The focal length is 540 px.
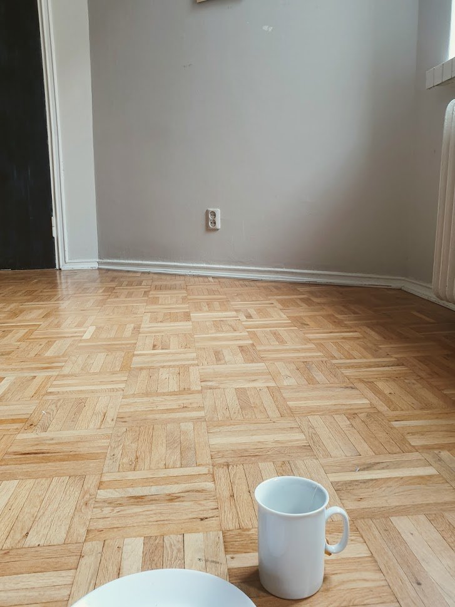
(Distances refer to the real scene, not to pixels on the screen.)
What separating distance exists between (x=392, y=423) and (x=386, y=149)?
1605 millimetres

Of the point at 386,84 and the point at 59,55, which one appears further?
the point at 59,55

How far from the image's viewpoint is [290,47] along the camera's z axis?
2326 millimetres

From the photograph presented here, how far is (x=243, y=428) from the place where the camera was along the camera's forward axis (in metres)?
0.92

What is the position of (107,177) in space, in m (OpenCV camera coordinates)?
(-0.60, -0.63, 2.74)

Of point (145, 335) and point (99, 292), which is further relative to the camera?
point (99, 292)

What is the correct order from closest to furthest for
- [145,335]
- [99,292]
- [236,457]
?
[236,457] < [145,335] < [99,292]

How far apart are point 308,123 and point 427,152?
53cm

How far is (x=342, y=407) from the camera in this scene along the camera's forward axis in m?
1.01

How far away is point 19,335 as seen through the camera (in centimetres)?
153

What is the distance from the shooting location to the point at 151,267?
8.96ft

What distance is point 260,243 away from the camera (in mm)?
2518

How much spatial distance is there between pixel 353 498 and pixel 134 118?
2324 mm

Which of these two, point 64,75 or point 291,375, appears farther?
point 64,75

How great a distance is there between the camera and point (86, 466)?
79cm

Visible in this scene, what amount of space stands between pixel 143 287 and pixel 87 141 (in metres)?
0.95

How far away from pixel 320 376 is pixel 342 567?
618 millimetres

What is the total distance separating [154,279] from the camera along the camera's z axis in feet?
8.30

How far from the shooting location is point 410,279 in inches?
87.4

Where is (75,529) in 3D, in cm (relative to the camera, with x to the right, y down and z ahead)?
(-18, 27, 65)

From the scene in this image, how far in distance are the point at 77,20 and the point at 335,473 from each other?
264 cm

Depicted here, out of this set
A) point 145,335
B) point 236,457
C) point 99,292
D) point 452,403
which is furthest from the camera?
point 99,292

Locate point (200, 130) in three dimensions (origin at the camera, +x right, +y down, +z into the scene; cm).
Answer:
(-13, -80, 253)
